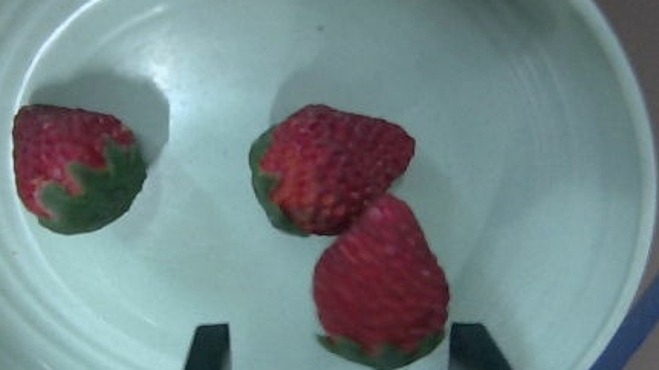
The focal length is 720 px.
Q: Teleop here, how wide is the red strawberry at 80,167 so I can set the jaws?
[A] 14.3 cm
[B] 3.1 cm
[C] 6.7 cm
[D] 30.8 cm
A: B
